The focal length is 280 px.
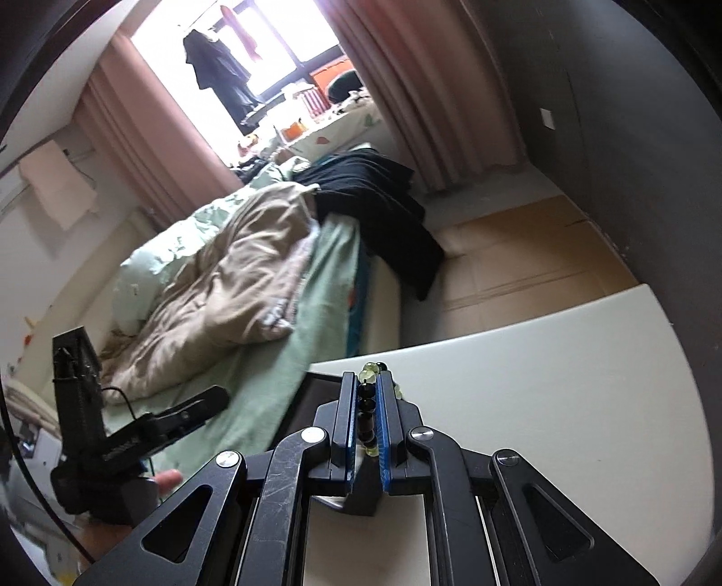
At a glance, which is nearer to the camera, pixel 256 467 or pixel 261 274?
pixel 256 467

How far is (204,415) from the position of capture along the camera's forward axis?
0.492 feet

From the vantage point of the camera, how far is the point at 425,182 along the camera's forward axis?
138.9cm

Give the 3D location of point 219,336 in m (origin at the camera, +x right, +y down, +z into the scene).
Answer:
(-0.258, 0.046, 0.447)

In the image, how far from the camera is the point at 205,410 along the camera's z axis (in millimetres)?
152

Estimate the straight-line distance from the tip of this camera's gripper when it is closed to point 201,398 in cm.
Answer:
11.3

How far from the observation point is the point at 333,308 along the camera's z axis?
1.652 ft

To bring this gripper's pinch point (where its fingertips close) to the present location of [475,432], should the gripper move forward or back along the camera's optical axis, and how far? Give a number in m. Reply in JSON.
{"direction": "forward", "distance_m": 0.084}

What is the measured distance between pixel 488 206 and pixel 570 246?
19.40 inches

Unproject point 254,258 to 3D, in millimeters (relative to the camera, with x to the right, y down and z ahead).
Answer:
(-247, -116, 581)

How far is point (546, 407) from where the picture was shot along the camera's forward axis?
19.2cm

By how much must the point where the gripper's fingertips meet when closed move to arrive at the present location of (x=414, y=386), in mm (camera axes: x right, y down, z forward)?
(50, 42, 147)

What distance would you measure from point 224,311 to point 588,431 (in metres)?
0.54

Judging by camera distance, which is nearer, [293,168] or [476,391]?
[476,391]

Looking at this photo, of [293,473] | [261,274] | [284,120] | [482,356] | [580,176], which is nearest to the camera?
[293,473]

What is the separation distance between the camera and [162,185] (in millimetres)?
1521

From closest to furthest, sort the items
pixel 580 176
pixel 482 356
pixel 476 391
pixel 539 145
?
pixel 476 391
pixel 482 356
pixel 580 176
pixel 539 145

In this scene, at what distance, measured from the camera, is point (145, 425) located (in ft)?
0.36

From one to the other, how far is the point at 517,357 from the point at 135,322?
1.47 metres

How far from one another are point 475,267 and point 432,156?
70.2 cm

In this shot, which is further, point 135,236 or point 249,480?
point 135,236

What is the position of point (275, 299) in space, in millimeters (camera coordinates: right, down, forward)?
(-159, -19, 476)

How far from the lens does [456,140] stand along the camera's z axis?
47.41 inches

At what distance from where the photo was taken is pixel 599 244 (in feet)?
2.33

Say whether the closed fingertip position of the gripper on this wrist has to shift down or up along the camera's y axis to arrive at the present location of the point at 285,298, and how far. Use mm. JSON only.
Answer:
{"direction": "up", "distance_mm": 59}

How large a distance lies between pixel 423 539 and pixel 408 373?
0.567 feet

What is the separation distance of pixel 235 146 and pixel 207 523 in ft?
8.98
